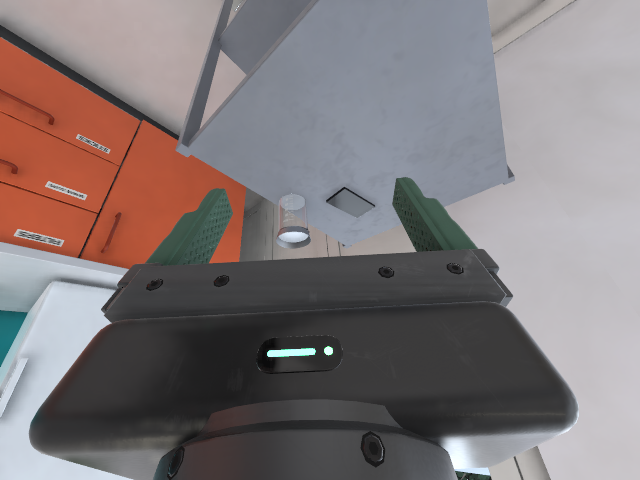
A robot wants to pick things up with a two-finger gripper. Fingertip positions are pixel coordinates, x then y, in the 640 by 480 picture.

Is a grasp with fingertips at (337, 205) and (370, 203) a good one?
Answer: No

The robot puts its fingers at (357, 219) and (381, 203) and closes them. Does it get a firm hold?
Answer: No

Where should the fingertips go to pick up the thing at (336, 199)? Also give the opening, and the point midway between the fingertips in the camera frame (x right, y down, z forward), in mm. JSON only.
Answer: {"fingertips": [[336, 210], [363, 193]], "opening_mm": 90, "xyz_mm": [76, -97, 614]}

